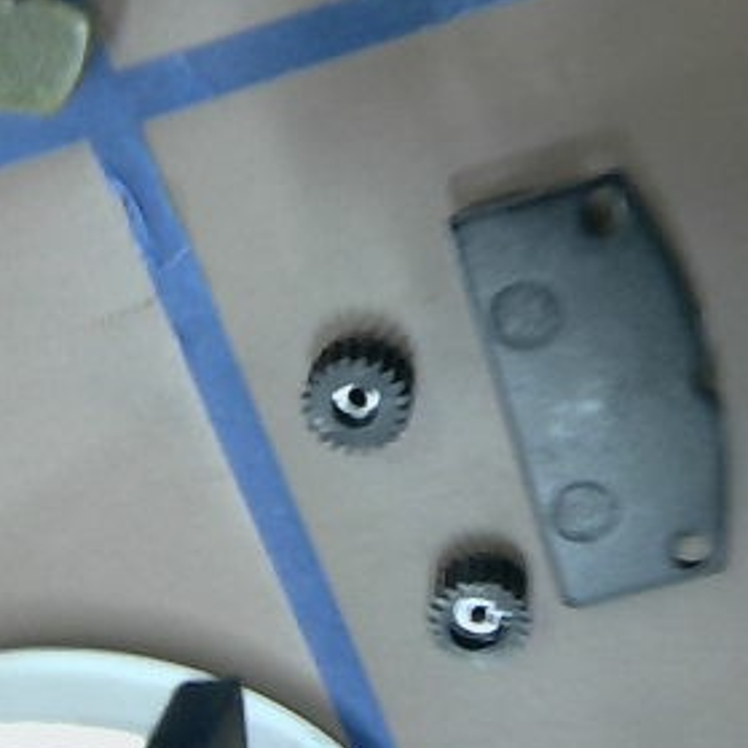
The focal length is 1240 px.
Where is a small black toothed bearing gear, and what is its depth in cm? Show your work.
Position in the image: (360, 390)
Endpoints: (359, 336), (359, 449)
Span in pixels = 449 − 336 = 113 px
Real span ≈ 2.2 cm
Distance from the camera = focal length × real span ÷ span in pixels = 1240 × 2.2 ÷ 113 = 24.1 cm
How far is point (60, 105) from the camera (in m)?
0.231
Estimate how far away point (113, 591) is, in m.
0.269
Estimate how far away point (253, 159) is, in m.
0.235
